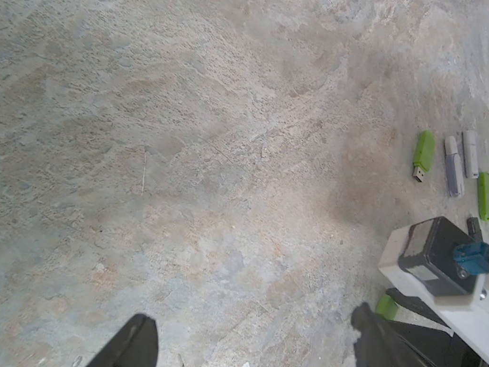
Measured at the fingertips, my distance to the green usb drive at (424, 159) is 292 millimetres.
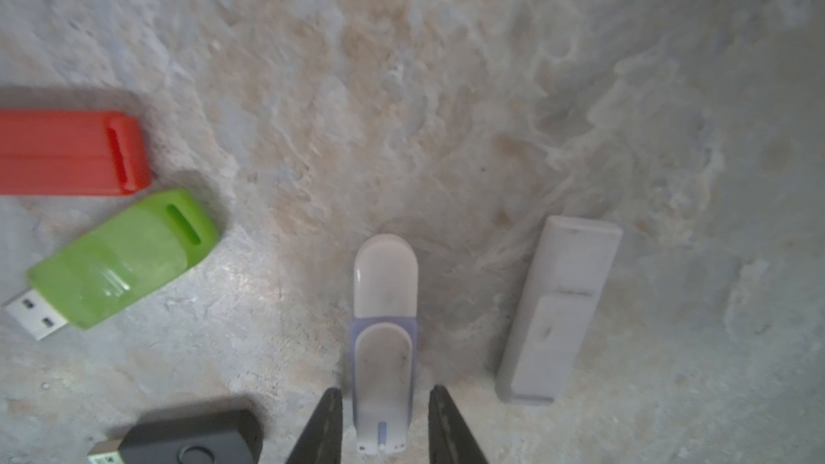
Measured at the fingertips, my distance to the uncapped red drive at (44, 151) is 101 millimetres.
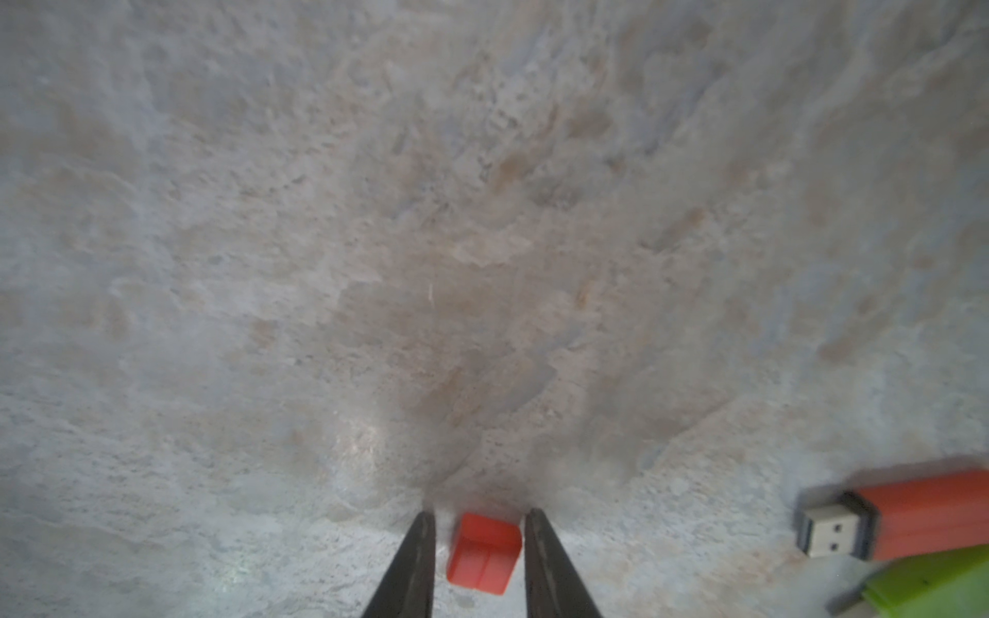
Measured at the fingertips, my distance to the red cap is 7 millimetres.
